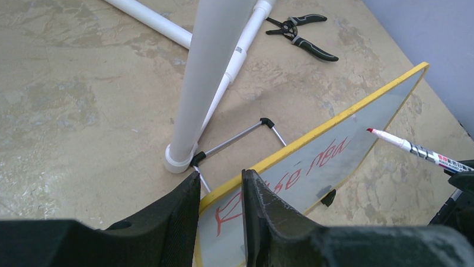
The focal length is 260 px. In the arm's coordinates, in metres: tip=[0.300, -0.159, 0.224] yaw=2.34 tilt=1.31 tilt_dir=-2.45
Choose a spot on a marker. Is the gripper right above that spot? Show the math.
Marker: at (455, 167)
Where the gripper would land: (222, 176)
Offset right in the image ≈ 0.222 m
Offset up in the image ≈ 0.031 m
Image right, in the arm's axes = (cos(yaw), sin(yaw)) = (cos(2.34), sin(2.34)) = (-0.696, 0.718)
Image up, in the arm's axes = (-sin(yaw), cos(yaw)) = (-0.718, -0.696)
Move = offset right · image right + offset up · image up = 0.222 · (-0.696, 0.718) + 0.031 · (-0.718, -0.696) = (-0.177, 0.138) m
New position = tip + move = (0.300, -0.159) + (-0.177, 0.138) = (0.123, -0.021) m
Length of the move = √((-0.177)² + 0.138²) = 0.224 m
Lined up (within 0.02 m)? 0.224 ≥ 0.02, so no
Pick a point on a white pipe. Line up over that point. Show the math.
White pipe: at (127, 5)
Where the gripper would land: (222, 176)
Offset right in the image ≈ -0.122 m
Offset up in the image ≈ 0.312 m
Image right, in the arm's axes = (cos(yaw), sin(yaw)) = (cos(2.34), sin(2.34)) = (-0.696, 0.718)
Image up, in the arm's axes = (-sin(yaw), cos(yaw)) = (-0.718, -0.696)
Move = offset right · image right + offset up · image up = -0.122 · (-0.696, 0.718) + 0.312 · (-0.718, -0.696) = (-0.139, -0.305) m
New position = tip + move = (0.300, -0.159) + (-0.139, -0.305) = (0.161, -0.464) m
Length of the move = √((-0.139)² + (-0.305)²) = 0.335 m
Lined up to begin with (within 0.02 m)? 0.335 ≥ 0.02, so no
